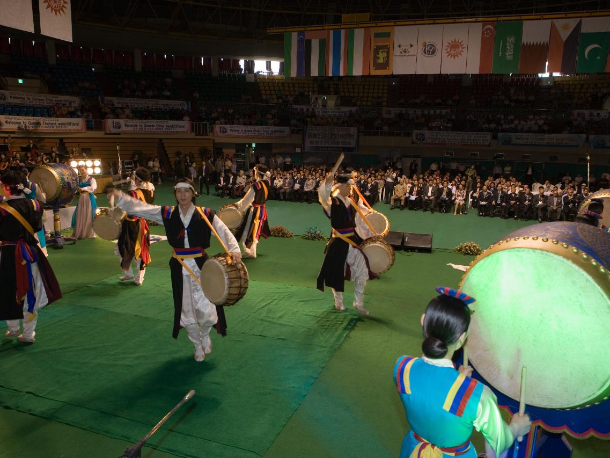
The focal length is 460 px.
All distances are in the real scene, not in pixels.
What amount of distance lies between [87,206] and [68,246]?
112cm

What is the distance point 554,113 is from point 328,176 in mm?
20854

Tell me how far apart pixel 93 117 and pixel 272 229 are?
14252 millimetres

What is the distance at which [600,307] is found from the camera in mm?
2192

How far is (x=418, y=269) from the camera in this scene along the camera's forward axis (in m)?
9.06

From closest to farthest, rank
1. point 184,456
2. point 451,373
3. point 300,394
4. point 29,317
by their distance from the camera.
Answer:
point 451,373 → point 184,456 → point 300,394 → point 29,317

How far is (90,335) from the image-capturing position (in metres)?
5.80

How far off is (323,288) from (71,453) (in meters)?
3.73

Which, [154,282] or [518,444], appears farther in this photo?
[154,282]

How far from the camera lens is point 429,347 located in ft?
6.93

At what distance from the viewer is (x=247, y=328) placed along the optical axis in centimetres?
609

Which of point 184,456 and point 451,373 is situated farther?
point 184,456

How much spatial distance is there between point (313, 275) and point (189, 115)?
19.7 m

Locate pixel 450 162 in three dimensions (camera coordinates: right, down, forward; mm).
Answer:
(7388, -3339, 23173)

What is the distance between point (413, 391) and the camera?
2.18m

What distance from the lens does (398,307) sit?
22.9ft

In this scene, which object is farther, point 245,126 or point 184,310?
point 245,126

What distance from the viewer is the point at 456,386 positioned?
2087mm

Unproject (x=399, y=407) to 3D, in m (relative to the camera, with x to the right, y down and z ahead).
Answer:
(0.91, 1.71, 4.40)

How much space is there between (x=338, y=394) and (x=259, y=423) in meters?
0.90

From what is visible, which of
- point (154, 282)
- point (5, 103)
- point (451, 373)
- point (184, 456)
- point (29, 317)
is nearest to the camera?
point (451, 373)

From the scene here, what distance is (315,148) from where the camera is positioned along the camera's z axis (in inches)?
943

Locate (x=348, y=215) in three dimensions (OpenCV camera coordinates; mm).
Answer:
(616, -195, 6431)
